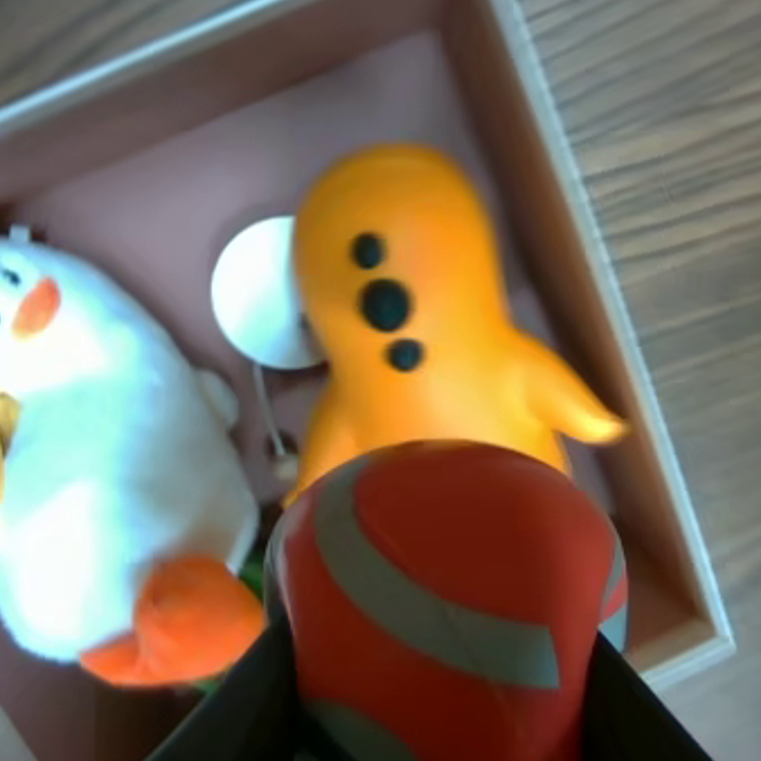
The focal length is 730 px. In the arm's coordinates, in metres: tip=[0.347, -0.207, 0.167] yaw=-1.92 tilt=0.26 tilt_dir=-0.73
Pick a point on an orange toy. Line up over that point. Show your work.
Orange toy: at (444, 377)
Where the gripper would land: (436, 652)
Offset right in the picture ≈ 0.011 m
Offset up in the picture ≈ 0.016 m
Picture right, in the arm's axes = (cos(yaw), sin(yaw)) = (cos(-1.92), sin(-1.92)) = (-0.342, -0.940)
Picture up, in the arm's axes = (-sin(yaw), cos(yaw)) = (0.940, -0.342)
Move = offset right × picture right + offset up × picture up = 0.011 × (-0.342, -0.940) + 0.016 × (0.940, -0.342) = (0.011, -0.016) m
Target = tip + move = (0.347, -0.207) + (0.011, -0.016) = (0.358, -0.223) m
Distance to move = √(0.011² + (-0.016)²) = 0.019 m
Lined up before the move (within 0.02 m)? 0.019 < 0.02, so yes
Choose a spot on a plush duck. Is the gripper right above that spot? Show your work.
Plush duck: at (109, 503)
Where the gripper would land: (436, 652)
Offset right in the picture ≈ -0.079 m
Offset up in the picture ≈ -0.017 m (as if seen from straight overhead; perspective puts the point's pixel above the landing spot)
Picture right, in the arm's axes = (cos(yaw), sin(yaw)) = (cos(-1.92), sin(-1.92)) = (-0.342, -0.940)
Picture up, in the arm's axes = (-sin(yaw), cos(yaw)) = (0.940, -0.342)
Move = offset right × picture right + offset up × picture up = -0.079 × (-0.342, -0.940) + (-0.017) × (0.940, -0.342) = (0.011, 0.080) m
Target = tip + move = (0.347, -0.207) + (0.011, 0.080) = (0.358, -0.127) m
Distance to move = √(0.011² + 0.080²) = 0.081 m
Lined up (within 0.02 m)? 0.081 ≥ 0.02, so no
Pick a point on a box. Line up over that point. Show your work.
Box: at (167, 147)
Where the gripper would land: (436, 652)
Offset right in the picture ≈ -0.074 m
Offset up in the picture ≈ 0.081 m
Picture right, in the arm's axes = (cos(yaw), sin(yaw)) = (cos(-1.92), sin(-1.92)) = (-0.342, -0.940)
Picture up, in the arm's axes = (-sin(yaw), cos(yaw)) = (0.940, -0.342)
Move = offset right × picture right + offset up × picture up = -0.074 × (-0.342, -0.940) + 0.081 × (0.940, -0.342) = (0.101, 0.042) m
Target = tip + move = (0.347, -0.207) + (0.101, 0.042) = (0.448, -0.165) m
Distance to move = √(0.101² + 0.042²) = 0.109 m
Lined up before the move (within 0.02 m)? 0.109 ≥ 0.02, so no
